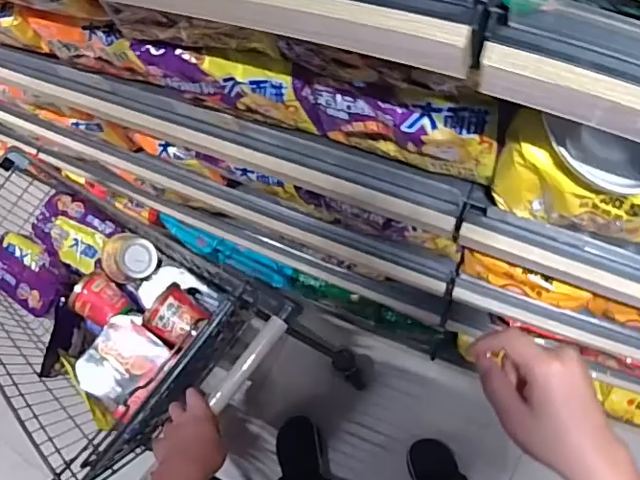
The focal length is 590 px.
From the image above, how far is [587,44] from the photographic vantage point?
0.306 m

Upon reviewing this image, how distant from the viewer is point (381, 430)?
5.011 ft

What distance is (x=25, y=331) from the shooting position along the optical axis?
1.239 meters

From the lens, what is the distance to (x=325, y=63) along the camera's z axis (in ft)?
1.634

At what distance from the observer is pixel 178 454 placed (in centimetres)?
65.3

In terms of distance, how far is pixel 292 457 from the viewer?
1.530 m

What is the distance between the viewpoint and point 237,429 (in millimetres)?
1605
